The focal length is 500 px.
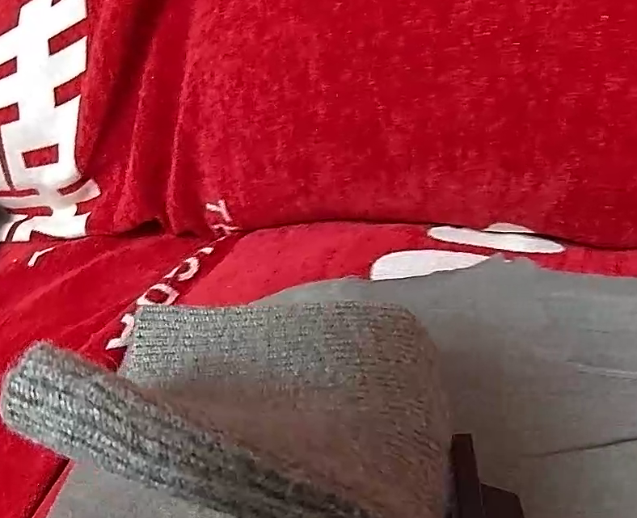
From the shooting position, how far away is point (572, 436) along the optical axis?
0.20 metres

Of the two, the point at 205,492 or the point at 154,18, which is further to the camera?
the point at 154,18

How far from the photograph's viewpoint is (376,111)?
11.62 inches

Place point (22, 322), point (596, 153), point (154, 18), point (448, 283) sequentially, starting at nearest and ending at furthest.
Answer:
point (596, 153) < point (448, 283) < point (154, 18) < point (22, 322)

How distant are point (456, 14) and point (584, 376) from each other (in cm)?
20.5

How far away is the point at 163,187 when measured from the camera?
43.6 centimetres

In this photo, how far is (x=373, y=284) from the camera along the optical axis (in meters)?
0.31

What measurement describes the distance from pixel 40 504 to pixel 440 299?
30.4 centimetres

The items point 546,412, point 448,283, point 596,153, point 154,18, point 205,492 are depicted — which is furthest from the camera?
point 154,18

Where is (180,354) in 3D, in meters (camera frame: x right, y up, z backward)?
(-0.042, -0.027, -0.143)

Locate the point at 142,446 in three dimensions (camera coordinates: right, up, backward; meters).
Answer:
(-0.025, -0.024, -0.062)

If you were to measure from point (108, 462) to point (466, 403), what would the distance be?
19.9 centimetres

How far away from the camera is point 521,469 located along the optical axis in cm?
19.2

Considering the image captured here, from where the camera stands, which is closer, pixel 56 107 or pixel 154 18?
pixel 154 18

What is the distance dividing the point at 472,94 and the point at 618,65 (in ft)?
0.27

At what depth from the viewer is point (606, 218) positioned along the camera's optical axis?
10.80 inches

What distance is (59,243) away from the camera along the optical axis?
492 mm

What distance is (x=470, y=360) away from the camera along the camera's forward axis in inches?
9.79

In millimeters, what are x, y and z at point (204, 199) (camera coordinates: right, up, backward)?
(-103, 54, -437)

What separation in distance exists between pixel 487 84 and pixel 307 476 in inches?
9.66

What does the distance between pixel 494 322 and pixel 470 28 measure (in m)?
0.17

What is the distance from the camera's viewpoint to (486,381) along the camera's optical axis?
0.774 ft

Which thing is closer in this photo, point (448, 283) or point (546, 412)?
point (546, 412)
